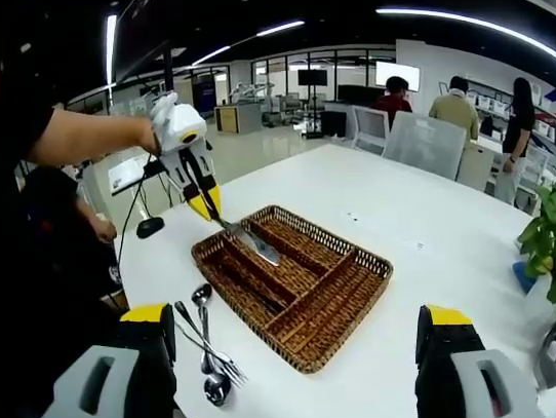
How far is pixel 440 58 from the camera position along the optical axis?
2798mm

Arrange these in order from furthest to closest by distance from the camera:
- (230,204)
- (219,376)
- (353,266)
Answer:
(230,204) → (353,266) → (219,376)

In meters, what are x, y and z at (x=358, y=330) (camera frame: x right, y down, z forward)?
(0.132, 0.204, 0.304)

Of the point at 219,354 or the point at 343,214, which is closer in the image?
the point at 219,354

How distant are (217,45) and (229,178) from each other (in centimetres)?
464.9

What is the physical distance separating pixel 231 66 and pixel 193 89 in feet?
4.72

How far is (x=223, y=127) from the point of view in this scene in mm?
5386

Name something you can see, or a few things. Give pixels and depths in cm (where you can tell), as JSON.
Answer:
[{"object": "knife", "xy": [250, 238]}, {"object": "tray", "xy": [363, 291], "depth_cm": 36.7}]

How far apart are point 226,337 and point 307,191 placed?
0.55m

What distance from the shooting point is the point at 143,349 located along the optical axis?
2.35 inches

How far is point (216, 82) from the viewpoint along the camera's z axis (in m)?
5.88

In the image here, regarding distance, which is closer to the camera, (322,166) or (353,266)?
(353,266)

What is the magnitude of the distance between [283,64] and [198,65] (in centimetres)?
273.5

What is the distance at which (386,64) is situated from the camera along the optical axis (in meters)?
2.21

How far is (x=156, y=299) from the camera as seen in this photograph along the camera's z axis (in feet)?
1.25

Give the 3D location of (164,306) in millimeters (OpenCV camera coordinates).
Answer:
(-62, 52, 96)

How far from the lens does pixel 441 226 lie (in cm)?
51.2

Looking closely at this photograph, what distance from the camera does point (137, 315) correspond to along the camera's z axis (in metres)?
0.08
